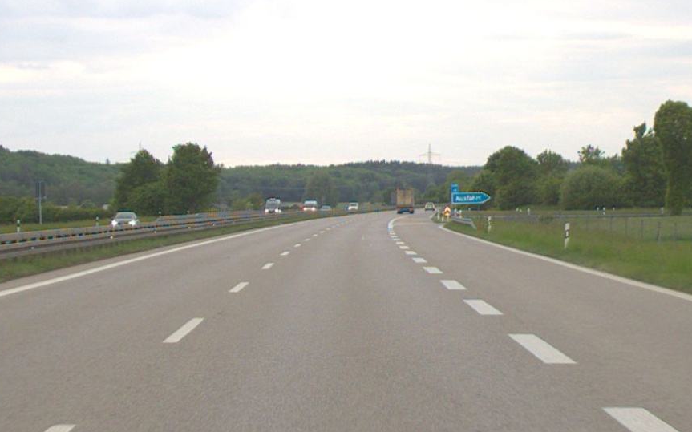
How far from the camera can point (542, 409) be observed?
20604mm

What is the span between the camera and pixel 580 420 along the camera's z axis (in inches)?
772

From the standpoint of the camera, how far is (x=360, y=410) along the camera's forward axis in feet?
66.3

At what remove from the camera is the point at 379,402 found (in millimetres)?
21087

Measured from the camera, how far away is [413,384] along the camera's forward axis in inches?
919

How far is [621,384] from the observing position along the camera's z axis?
23380 mm

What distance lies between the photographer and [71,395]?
21.9 metres

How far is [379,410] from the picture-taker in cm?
2019

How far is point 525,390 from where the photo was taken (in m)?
22.7
